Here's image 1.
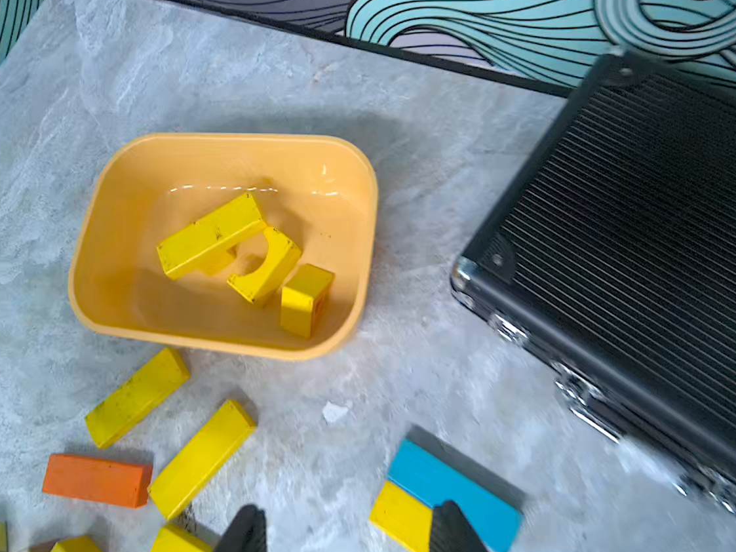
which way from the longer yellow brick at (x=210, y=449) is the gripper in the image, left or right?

Right.

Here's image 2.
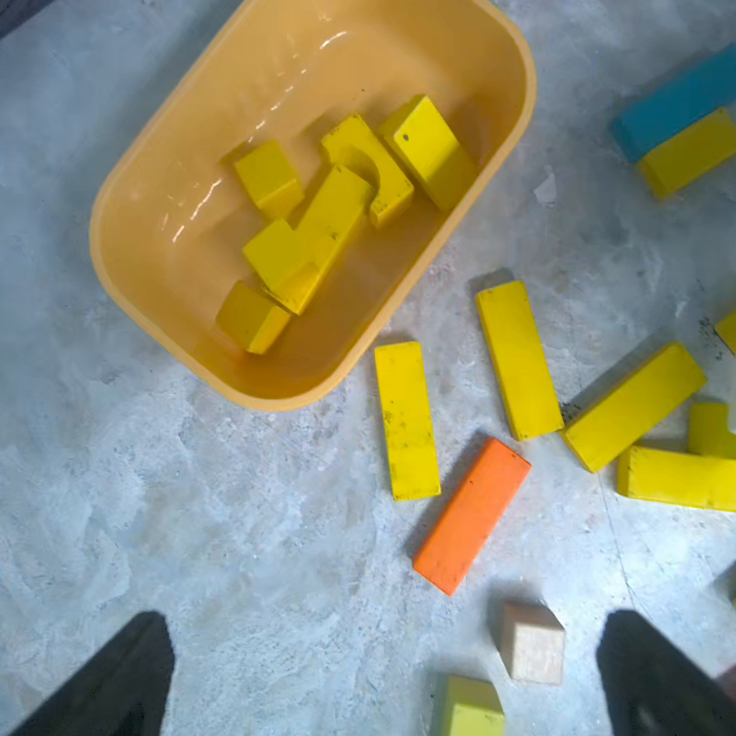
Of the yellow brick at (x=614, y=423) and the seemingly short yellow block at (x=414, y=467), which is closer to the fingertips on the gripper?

The seemingly short yellow block.

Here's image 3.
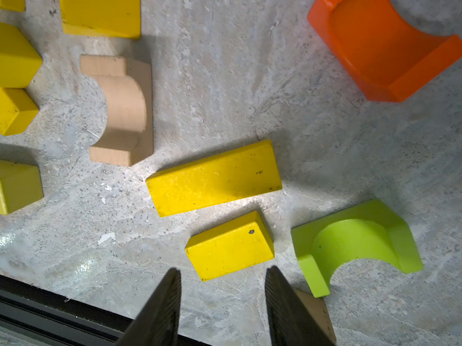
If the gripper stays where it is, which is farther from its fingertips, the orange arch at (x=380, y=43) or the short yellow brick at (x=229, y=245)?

The orange arch.

